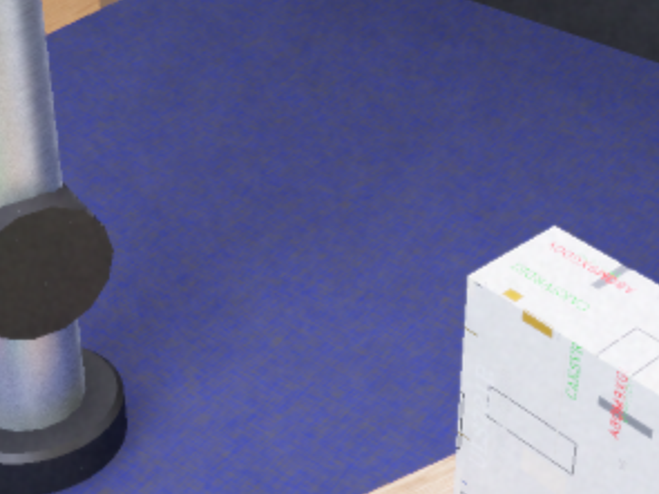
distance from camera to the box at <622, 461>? 701 mm
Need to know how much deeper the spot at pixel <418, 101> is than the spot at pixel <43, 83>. 501 mm
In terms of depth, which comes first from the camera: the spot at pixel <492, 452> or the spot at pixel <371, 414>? The spot at pixel <492, 452>
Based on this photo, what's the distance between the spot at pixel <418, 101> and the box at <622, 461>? 631 mm
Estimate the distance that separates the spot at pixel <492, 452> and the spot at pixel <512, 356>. 71 mm
